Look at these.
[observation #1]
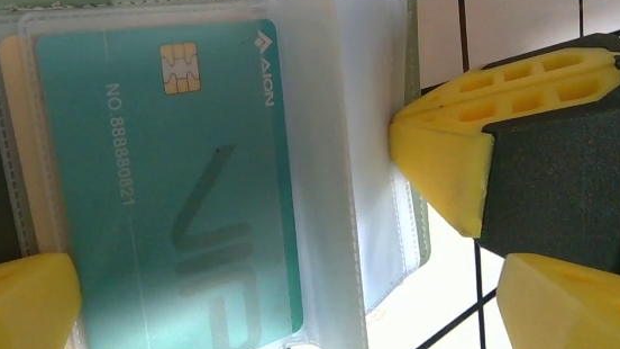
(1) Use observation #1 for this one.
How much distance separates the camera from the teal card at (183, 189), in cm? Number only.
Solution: 10.4
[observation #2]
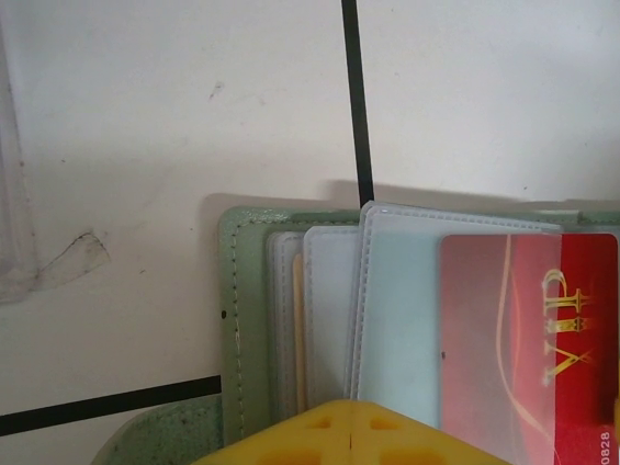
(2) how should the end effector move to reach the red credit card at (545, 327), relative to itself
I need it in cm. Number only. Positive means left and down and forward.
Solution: [-4.8, -1.1, 1.9]
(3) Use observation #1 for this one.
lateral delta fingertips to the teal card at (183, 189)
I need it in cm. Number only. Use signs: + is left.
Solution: 2.4
